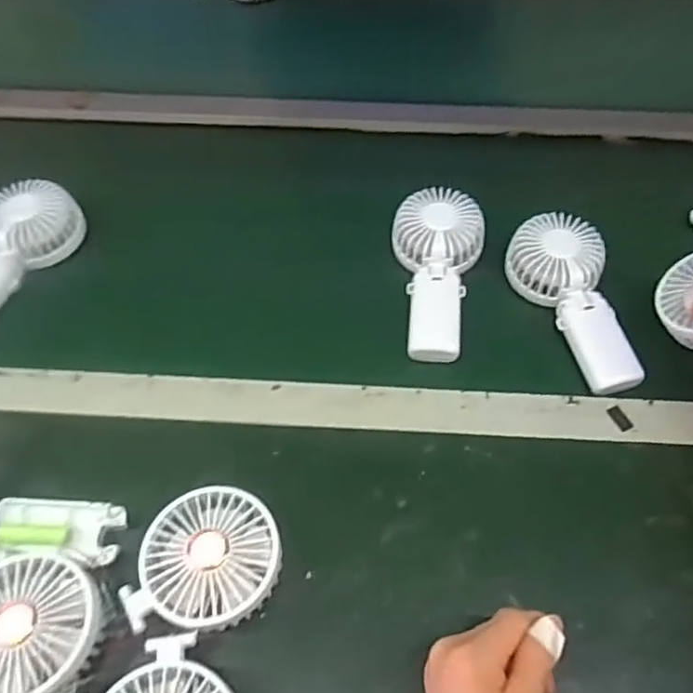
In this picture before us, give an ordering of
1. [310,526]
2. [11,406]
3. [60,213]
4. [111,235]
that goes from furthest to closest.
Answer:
[111,235] > [60,213] > [11,406] > [310,526]

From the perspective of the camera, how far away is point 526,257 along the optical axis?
57.8 cm

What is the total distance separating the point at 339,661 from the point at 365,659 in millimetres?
17

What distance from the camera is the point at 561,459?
47.0cm

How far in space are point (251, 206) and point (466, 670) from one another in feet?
1.96

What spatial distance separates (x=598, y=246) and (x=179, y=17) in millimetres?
786

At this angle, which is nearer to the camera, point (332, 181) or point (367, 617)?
point (367, 617)

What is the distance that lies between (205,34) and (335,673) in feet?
3.15

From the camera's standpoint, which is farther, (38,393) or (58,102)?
(58,102)

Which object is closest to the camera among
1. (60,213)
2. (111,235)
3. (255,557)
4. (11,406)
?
(255,557)

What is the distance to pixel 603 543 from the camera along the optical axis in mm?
438

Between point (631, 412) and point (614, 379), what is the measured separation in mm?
30

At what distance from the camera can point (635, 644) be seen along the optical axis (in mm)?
400

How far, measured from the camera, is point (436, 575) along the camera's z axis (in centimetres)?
43.2

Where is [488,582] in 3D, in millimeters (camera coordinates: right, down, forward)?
(99, 164, 427)

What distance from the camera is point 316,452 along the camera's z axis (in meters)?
0.49

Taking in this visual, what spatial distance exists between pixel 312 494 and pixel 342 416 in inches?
2.73

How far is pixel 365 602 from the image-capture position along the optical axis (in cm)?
42.6

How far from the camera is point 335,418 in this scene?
19.83 inches

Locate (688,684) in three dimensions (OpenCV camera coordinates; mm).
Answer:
(216, 213, 383)

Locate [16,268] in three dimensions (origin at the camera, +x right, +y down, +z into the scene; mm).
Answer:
(-310, -73, 604)

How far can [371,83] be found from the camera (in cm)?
98.9

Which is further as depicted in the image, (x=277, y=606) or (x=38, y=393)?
(x=38, y=393)
